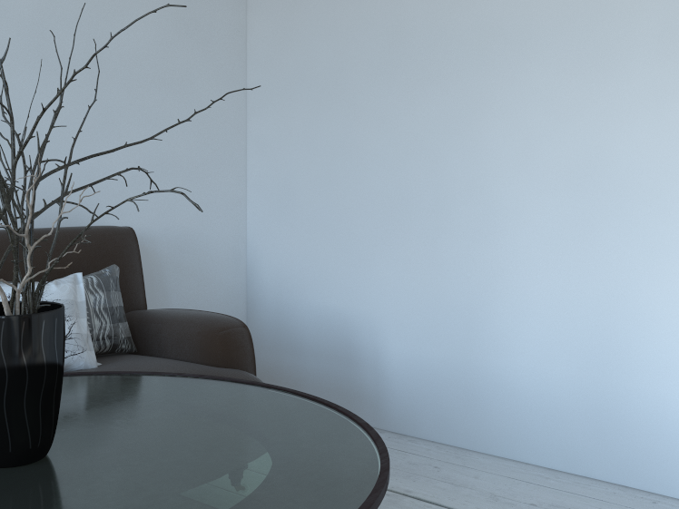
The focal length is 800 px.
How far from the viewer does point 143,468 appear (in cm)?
141

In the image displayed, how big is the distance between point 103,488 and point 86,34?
83.1 inches

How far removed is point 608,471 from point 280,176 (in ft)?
5.87

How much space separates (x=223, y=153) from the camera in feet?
11.6

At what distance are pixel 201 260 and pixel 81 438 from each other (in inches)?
76.2

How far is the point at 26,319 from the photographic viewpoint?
1368mm

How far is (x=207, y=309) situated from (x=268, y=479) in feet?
7.28

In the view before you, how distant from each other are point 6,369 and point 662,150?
2019mm

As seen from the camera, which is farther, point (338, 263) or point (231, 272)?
point (231, 272)

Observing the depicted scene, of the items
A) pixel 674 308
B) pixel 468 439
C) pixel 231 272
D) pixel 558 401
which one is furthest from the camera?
pixel 231 272

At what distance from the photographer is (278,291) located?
3584mm

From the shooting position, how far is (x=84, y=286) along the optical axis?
99.9 inches

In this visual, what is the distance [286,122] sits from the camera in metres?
3.49

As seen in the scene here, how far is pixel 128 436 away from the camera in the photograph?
1581 mm

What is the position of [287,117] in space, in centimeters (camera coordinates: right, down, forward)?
(-23, -59, 349)

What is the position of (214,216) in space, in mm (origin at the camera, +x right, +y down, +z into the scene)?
(-544, -167, 3522)

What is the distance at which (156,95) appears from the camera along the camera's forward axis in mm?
3236

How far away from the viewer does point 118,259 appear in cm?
283

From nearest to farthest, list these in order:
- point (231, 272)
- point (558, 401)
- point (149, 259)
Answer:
point (558, 401) < point (149, 259) < point (231, 272)

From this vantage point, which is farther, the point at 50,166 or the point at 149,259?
the point at 149,259

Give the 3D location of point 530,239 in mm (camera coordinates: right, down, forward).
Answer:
(673, -51, 2815)

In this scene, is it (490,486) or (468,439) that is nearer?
(490,486)

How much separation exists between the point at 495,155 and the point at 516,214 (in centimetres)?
23
